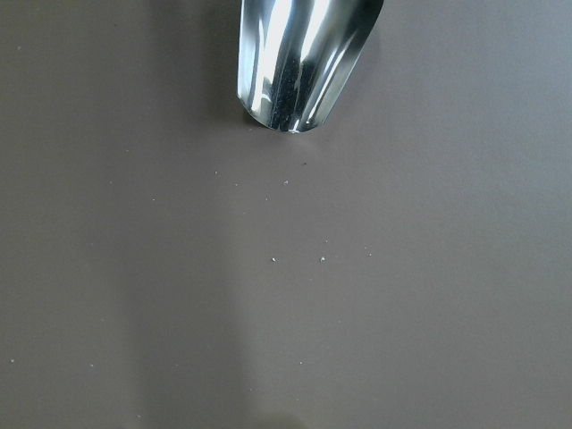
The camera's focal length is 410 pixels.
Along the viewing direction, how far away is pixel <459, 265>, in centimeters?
33.0 cm.
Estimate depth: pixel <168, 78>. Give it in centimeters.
32.2 cm.
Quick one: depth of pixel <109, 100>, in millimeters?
323 mm.
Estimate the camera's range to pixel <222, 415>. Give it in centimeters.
33.8 cm.
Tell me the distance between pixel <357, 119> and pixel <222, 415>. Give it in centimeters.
26.2 cm.
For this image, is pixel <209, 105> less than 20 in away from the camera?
Yes.
